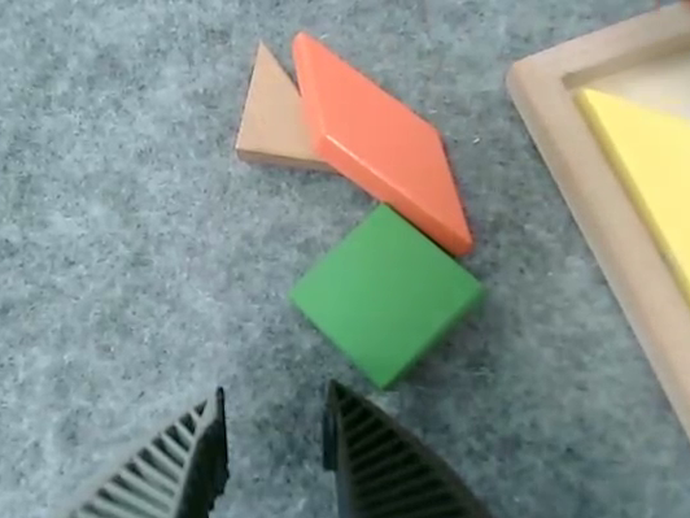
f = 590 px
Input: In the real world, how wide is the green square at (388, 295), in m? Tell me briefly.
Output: Measured across, the green square at (388, 295) comes to 0.034 m.
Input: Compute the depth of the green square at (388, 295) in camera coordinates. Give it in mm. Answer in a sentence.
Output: The green square at (388, 295) is at a depth of 138 mm.
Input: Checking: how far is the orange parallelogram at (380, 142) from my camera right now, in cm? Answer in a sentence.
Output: From the lens, the orange parallelogram at (380, 142) is about 14.9 cm away.
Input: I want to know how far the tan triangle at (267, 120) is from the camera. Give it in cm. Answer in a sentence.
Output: The range from the camera to the tan triangle at (267, 120) is 15.9 cm.
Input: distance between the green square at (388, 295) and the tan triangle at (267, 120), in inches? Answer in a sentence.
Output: In the real scene, the green square at (388, 295) and the tan triangle at (267, 120) are separated by 2.3 in, point to point.
